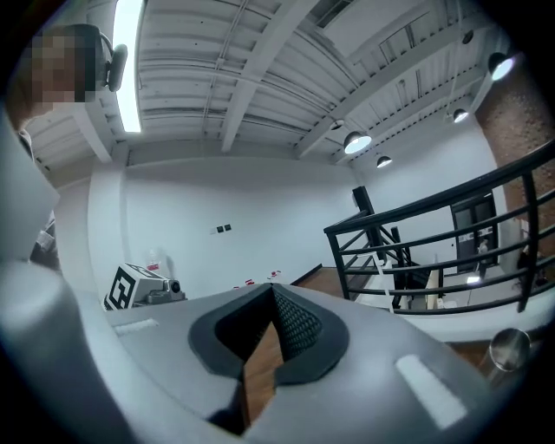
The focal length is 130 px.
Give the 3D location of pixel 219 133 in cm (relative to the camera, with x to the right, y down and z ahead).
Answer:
(-96.0, -151.4, 201.0)

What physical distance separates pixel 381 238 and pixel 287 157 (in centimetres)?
254.9

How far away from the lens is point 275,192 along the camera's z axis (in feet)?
8.40

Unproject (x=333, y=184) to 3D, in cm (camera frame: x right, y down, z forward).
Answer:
(183.6, -103.3, 376.3)

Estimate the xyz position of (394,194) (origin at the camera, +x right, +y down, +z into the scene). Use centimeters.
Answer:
(463.9, -89.2, 397.0)

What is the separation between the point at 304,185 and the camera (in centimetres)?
305.5

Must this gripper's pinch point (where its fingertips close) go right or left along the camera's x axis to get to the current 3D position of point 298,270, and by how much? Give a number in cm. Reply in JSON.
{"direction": "right", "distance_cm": 50.1}

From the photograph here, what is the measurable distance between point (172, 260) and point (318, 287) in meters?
2.24

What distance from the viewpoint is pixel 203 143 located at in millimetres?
1996

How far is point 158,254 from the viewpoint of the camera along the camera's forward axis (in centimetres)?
121.3

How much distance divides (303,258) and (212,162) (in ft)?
8.15

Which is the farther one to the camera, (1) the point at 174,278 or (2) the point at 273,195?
(2) the point at 273,195

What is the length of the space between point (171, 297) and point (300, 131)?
326.9cm

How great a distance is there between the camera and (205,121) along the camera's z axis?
5.354 feet

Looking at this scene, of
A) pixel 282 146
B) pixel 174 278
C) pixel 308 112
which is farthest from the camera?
pixel 282 146

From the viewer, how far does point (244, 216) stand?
2.14m

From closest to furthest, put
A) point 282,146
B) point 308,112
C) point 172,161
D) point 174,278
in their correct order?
point 174,278 < point 172,161 < point 308,112 < point 282,146

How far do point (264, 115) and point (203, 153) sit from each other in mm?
1258

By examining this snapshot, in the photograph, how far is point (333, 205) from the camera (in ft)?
11.49

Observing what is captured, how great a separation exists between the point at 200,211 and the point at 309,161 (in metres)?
2.96

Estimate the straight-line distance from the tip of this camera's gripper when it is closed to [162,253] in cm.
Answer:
181.8

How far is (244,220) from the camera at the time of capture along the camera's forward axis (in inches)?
83.78

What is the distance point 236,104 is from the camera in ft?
4.36

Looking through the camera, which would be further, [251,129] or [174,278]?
[251,129]

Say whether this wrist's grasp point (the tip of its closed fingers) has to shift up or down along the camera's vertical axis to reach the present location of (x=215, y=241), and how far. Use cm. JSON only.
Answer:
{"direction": "down", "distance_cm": 29.7}

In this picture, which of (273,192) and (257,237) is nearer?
(257,237)

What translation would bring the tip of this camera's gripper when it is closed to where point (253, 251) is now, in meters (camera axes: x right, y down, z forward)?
(-0.321, 0.491, 1.989)
